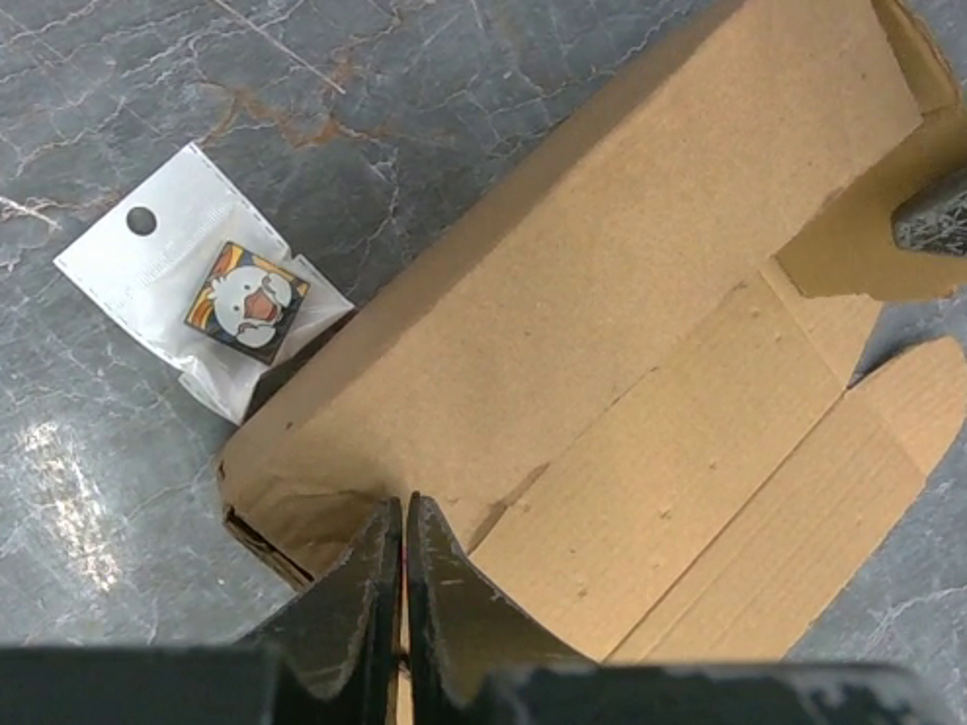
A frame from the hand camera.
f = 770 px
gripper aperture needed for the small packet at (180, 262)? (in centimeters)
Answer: approximately 6.1 cm
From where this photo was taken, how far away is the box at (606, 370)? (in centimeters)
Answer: approximately 16.2 cm
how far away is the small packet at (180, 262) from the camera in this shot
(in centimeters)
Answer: approximately 21.2 cm
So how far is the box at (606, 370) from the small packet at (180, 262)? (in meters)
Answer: approximately 0.121 m
